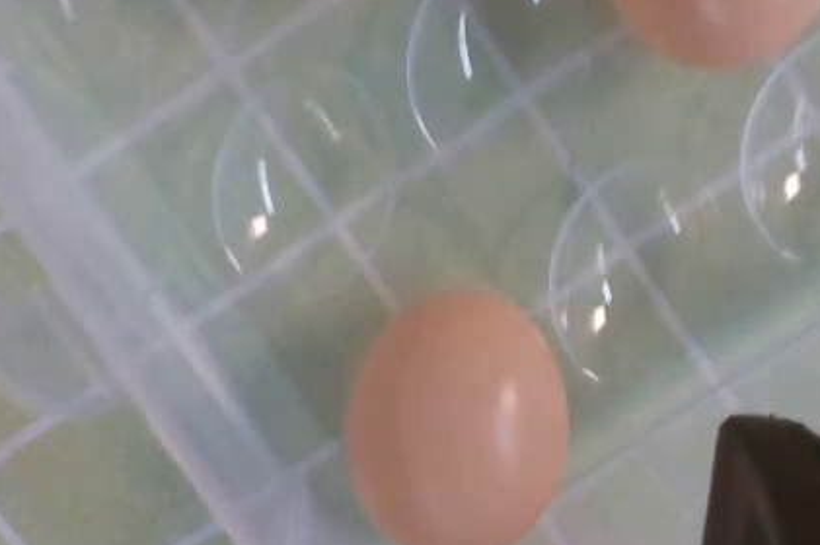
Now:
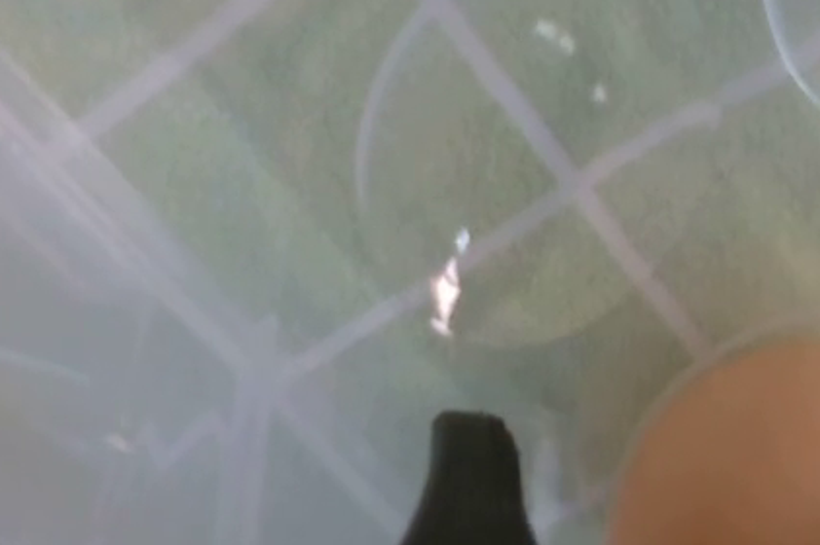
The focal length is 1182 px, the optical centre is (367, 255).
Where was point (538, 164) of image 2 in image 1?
[313, 207]
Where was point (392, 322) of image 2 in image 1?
[230, 303]
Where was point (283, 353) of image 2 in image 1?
[165, 322]
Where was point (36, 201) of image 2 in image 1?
[33, 217]
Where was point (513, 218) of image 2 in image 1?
[300, 239]
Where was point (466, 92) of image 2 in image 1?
[275, 164]
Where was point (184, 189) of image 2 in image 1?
[117, 213]
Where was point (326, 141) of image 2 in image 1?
[199, 188]
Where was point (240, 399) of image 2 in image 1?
[136, 355]
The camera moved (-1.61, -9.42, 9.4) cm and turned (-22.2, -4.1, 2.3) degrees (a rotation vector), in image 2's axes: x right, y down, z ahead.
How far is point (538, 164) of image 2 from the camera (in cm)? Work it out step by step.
Same point in image 1: (313, 207)
Lens distortion: small
Corrected for the turn = (313, 207) rotated by (22.2, 4.1, -2.3) degrees = (386, -283)
Disparity in y = -283 − 164 = -447 px
Pixels from centre = -283 − 255 = -538 px
Depth = (focal length × move down − pixels from centre × move ahead) / disparity = (1182 × (-9.42) − (-538) × 9.4) / (-447) = (-11134.44 − (-5057.2)) / (-447) = -6077.24 / (-447) = 13.6 cm
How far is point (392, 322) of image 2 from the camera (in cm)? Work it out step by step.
Same point in image 1: (230, 303)
Lens distortion: small
Corrected for the turn = (230, 303) rotated by (22.2, 4.1, -2.3) degrees = (303, -167)
Disparity in y = -167 − 322 = -489 px
Pixels from centre = -167 − 255 = -422 px
Depth = (focal length × move down − pixels from centre × move ahead) / disparity = (1182 × (-9.42) − (-422) × 9.4) / (-489) = (-11134.44 − (-3966.8)) / (-489) = -7167.64 / (-489) = 14.7 cm
